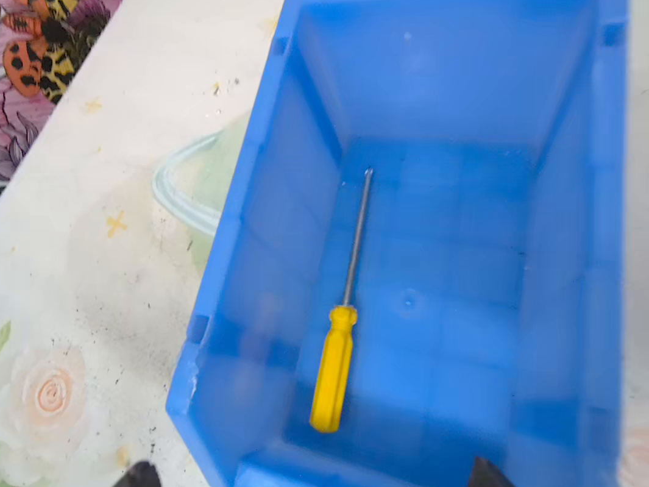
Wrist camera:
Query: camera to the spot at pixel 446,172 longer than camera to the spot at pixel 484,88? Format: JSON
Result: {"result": true}
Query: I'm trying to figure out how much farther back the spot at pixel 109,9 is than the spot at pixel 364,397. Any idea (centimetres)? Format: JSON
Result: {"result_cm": 24.8}
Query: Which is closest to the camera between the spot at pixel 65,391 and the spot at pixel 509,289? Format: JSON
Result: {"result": "spot at pixel 509,289"}
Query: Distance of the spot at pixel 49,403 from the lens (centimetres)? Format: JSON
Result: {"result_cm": 30.7}
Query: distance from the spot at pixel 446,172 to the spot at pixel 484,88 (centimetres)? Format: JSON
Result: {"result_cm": 5.9}
